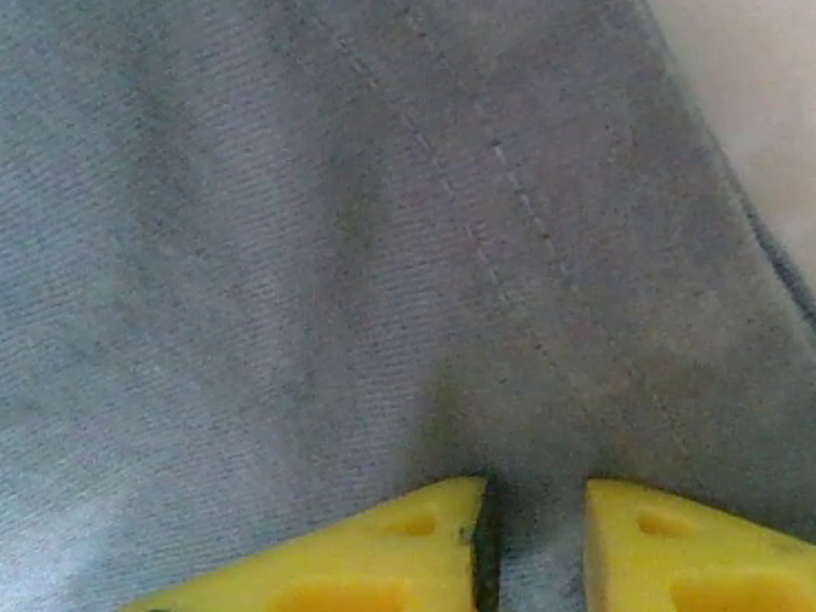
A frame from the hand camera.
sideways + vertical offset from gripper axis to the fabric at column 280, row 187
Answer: Go 25 mm to the left and 36 mm up.
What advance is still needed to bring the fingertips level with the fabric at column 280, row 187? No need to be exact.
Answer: 7 mm from the fingertips.
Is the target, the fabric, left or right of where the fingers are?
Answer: Left, no doubt.
